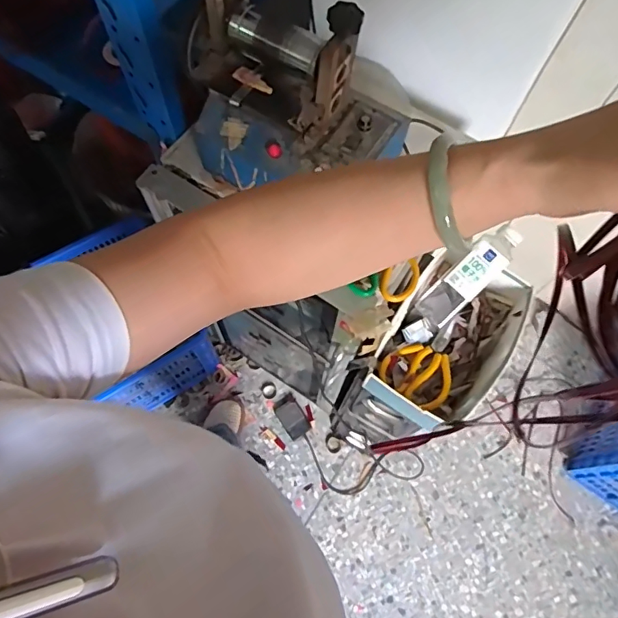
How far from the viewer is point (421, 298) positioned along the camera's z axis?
89.6cm

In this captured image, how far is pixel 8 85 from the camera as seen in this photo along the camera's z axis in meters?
1.515

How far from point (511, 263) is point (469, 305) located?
0.099 m

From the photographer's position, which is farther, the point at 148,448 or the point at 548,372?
the point at 548,372

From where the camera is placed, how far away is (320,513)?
1.383m

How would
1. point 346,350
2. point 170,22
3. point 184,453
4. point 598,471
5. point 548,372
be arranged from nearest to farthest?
point 184,453 → point 170,22 → point 346,350 → point 598,471 → point 548,372

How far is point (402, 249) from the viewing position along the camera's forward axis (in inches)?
12.05

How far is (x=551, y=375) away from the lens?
154.8cm

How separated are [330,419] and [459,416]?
69.0cm

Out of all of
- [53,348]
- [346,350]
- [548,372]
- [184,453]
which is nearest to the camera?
[53,348]

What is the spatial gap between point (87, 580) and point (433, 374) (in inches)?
28.31

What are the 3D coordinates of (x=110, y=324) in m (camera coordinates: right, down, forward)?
(-0.107, 0.008, 0.269)

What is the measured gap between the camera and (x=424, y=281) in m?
0.896

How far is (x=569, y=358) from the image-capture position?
1.566 meters

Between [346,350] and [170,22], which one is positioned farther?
[346,350]

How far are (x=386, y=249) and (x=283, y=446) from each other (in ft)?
4.002

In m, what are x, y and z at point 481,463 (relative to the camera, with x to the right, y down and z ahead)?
(0.499, 0.446, 1.450)

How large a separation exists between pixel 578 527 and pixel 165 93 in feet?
4.876

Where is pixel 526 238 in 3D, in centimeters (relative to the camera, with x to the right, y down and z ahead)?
(36.1, -11.6, 83.2)

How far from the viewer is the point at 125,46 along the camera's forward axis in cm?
68.1

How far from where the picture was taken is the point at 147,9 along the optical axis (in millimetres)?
629

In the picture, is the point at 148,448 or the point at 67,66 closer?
the point at 148,448

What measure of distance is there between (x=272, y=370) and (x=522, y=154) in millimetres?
1291
